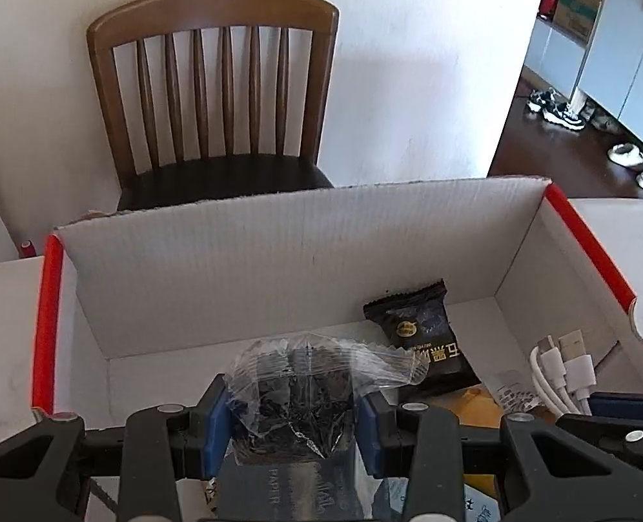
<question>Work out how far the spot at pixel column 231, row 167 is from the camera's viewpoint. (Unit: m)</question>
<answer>The spot at pixel column 231, row 167 sits about 0.939 meters away.</answer>
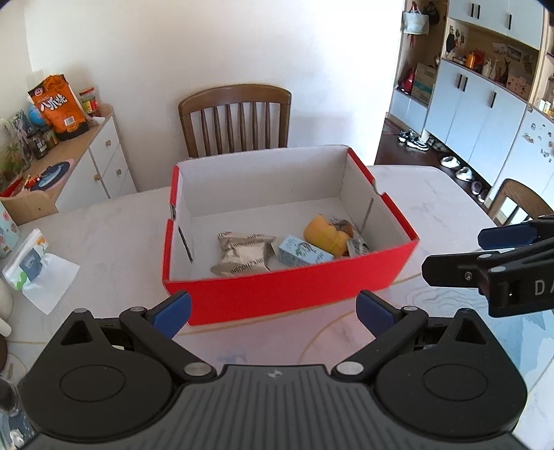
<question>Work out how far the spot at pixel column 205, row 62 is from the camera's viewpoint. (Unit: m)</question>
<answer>The spot at pixel column 205, row 62 sits about 0.805 meters away.</answer>
